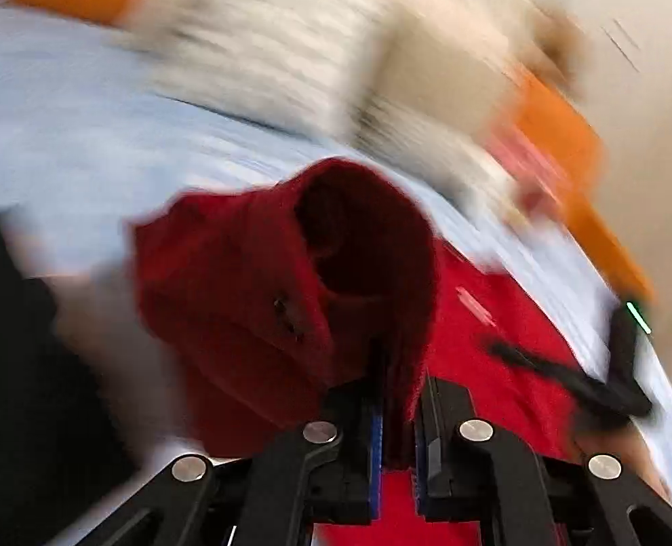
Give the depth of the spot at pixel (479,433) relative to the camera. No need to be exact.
0.07 m
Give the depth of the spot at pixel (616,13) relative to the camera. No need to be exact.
1.10 m
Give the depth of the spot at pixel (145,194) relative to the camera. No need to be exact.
0.55 m
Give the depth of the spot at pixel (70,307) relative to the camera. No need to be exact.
0.36 m
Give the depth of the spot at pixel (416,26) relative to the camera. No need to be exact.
0.82 m
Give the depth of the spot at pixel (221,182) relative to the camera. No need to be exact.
0.65 m
